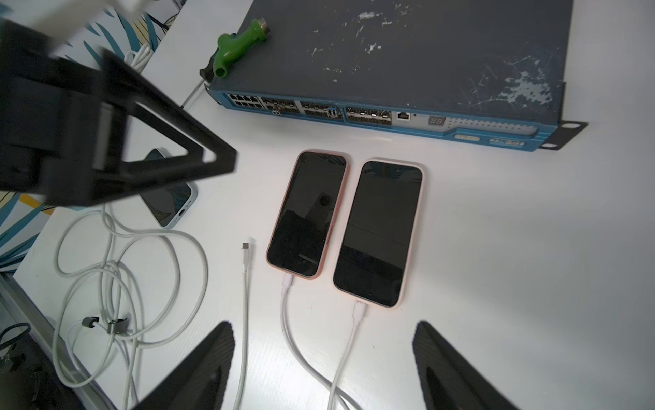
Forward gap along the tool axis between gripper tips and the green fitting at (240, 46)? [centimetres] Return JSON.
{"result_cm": 34.9}
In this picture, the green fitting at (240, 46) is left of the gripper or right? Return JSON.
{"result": "left"}
